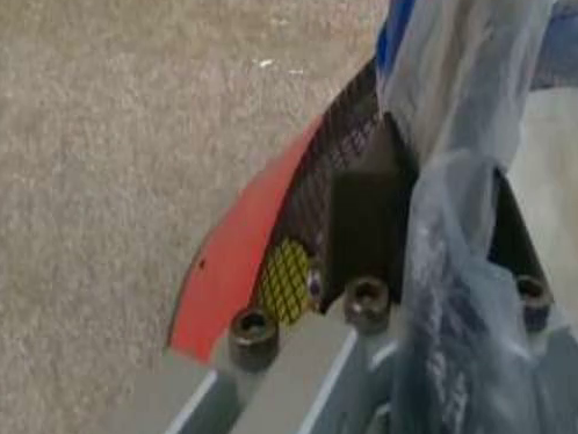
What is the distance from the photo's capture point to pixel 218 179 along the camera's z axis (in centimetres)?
39.6

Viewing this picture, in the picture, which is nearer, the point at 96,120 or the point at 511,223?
the point at 511,223

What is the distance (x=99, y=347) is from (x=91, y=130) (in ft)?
0.339

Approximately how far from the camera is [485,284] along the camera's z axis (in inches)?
3.71

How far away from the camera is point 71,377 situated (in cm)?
34.1

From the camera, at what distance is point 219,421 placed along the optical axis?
3.38 inches

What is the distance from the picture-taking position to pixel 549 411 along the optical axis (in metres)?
0.089

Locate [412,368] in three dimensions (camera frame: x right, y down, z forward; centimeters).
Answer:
(2.0, 1.8, 9.3)

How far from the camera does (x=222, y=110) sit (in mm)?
410

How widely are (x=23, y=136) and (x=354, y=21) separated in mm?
253

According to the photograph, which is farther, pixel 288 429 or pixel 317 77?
pixel 317 77

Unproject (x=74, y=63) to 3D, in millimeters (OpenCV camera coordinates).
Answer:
(-139, -76, 385)

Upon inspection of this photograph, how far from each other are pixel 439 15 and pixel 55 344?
0.947 feet

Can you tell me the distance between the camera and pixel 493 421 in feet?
0.287

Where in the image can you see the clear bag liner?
[475,93]

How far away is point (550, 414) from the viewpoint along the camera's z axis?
8.9 centimetres

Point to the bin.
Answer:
[241, 255]

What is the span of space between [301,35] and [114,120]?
15.0cm

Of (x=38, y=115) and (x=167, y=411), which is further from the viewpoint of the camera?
(x=38, y=115)
